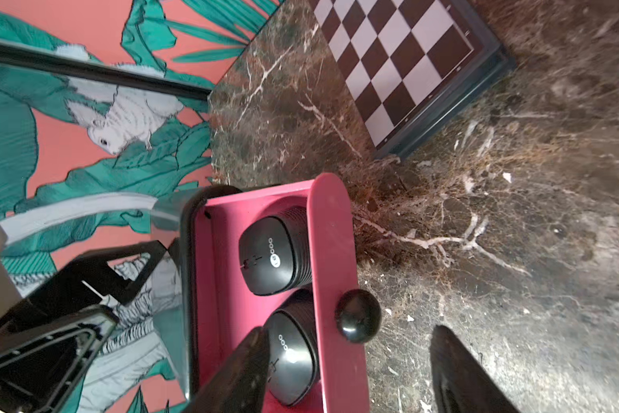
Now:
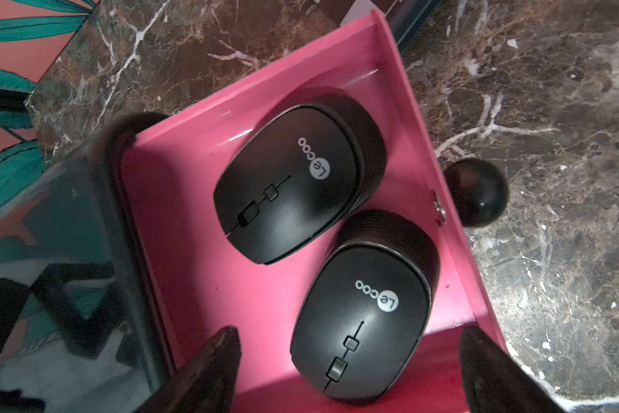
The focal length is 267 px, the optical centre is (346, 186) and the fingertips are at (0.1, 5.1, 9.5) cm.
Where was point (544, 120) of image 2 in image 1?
[519, 259]
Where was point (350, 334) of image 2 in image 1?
[272, 362]
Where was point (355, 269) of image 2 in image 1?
[279, 327]
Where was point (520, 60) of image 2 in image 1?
[511, 195]
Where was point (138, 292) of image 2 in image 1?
[188, 288]
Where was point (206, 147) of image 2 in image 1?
[244, 208]
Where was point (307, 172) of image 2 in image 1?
[269, 259]
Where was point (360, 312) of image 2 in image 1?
[278, 352]
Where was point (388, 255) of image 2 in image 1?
[297, 329]
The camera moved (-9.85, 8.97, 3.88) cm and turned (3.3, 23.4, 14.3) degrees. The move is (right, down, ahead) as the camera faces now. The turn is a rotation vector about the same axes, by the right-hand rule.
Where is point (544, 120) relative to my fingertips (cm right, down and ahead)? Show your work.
In image 1: (519, 259)
Lens distortion: small
Without the rotation = (519, 259) rotated by (-3.3, -23.4, -14.3) degrees = (405, 236)
Disparity in x = 405 - 544 = -139 px
Pixels from centre = 405 - 346 = 59 px
Depth = (focal length * move right - pixels from centre * move ahead) / disparity = (267 * (-9.85) - 59 * 3.88) / (-139) = (-2629.95 - 228.92) / (-139) = -2858.87 / (-139) = 20.6 cm
Right of the camera ≈ 15.3 cm
Down from the camera ≈ -4.8 cm
From the fingertips = (right, down, depth) - fingertips = (15.3, -4.8, 20.6) - (0.1, 5.1, 9.5) = (15.2, -9.9, 11.1) cm
Would the fingertips close on that exact spot? no
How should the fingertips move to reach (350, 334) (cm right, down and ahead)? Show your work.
In image 1: (272, 362)
Lens distortion: small
Without the rotation = (272, 362) rotated by (-3.3, -23.4, -14.3) degrees = (191, 454)
Disparity in x = 191 - 350 = -159 px
Pixels from centre = 191 - 346 = -155 px
Depth = (focal length * move right - pixels from centre * move ahead) / disparity = (267 * (-9.85) - (-155) * 3.88) / (-159) = (-2629.95 - (-601.4)) / (-159) = -2028.55 / (-159) = 12.8 cm
Right of the camera ≈ 0.2 cm
Down from the camera ≈ 6.6 cm
From the fingertips = (right, down, depth) - fingertips = (0.2, 6.6, 12.8) - (0.1, 5.1, 9.5) = (0.1, 1.5, 3.3) cm
Would the fingertips close on that exact spot? no
